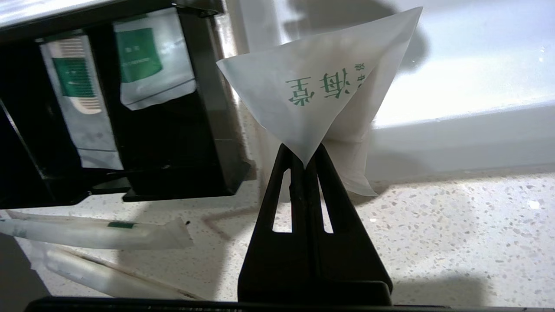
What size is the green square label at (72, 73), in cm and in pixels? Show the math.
Actual span ~ 2.8 cm
Endpoints: (68, 58), (78, 96)
Apparent span = sqrt((78 - 68)**2 + (96 - 58)**2) = 39 px
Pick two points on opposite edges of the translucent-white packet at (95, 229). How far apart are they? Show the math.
Actual span ~ 3.0 cm
Endpoints: (95, 248), (96, 219)
Apparent span = sqrt((96 - 95)**2 + (248 - 219)**2) = 29 px
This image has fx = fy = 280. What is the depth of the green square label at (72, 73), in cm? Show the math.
Depth = focal length * actual span / apparent span = 280 * 2.8 / 39 = 20.1 cm
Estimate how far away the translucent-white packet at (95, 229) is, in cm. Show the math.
Depth = focal length * actual span / apparent span = 280 * 3.0 / 29 = 29.0 cm
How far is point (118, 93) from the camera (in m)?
0.213
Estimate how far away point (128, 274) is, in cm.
31.8
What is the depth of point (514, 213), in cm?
21.4
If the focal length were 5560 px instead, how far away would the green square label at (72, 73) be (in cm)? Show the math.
Depth = focal length * actual span / apparent span = 5560 * 2.8 / 39 = 399.2 cm
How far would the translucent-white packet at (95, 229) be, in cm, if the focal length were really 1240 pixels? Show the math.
Depth = focal length * actual span / apparent span = 1240 * 3.0 / 29 = 128.3 cm
